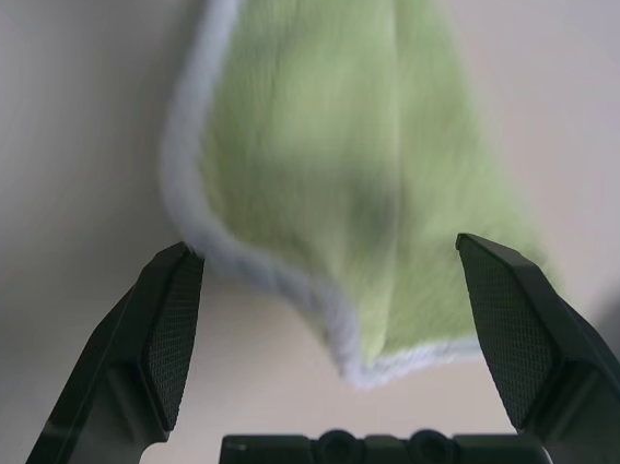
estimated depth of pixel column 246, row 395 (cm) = 15
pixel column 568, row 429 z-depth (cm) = 8
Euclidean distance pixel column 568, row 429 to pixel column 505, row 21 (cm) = 14
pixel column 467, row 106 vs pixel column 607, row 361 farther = pixel column 467, row 106
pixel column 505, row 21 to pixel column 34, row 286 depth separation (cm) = 4
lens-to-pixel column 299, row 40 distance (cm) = 14
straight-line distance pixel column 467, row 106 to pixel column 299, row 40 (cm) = 7
